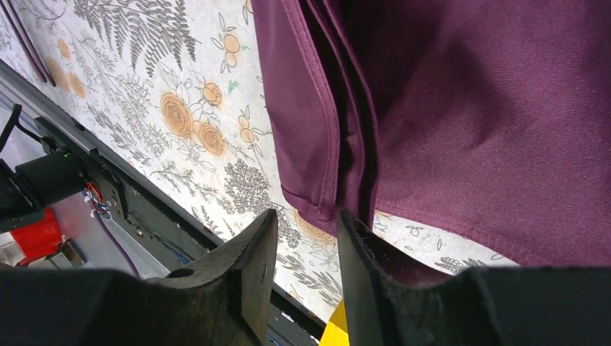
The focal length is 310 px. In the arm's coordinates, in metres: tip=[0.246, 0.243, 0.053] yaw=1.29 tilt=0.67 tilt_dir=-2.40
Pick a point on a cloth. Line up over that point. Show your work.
Cloth: pixel (452, 107)
Spot straight below the gripper: (330, 193)
Gap right in the picture ≈ 0.045 m
Gap up in the picture ≈ 0.048 m
Picture right, in the arm's axes = (cos(yaw), sin(yaw)) = (cos(1.29), sin(1.29)) = (0.277, 0.961)
Picture up, in the arm's axes = (-sin(yaw), cos(yaw)) = (-0.961, 0.277)
Move = gap right * picture right + gap up * picture up = 0.045 * (0.277, 0.961) + 0.048 * (-0.961, 0.277) = (-0.034, 0.057) m
Target = tip + move = (0.246, 0.243) + (-0.034, 0.057) = (0.212, 0.300) m
Length of the move = sqrt((-0.034)^2 + 0.057^2) = 0.066 m
Lined up already (within 0.02 m)? 0.066 >= 0.02, so no
